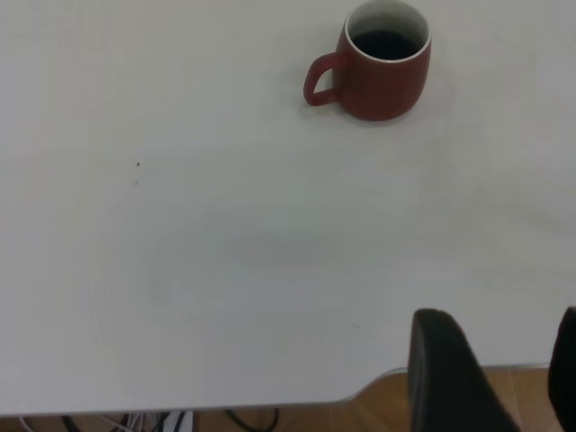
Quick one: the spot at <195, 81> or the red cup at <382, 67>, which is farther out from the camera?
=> I think the spot at <195, 81>.
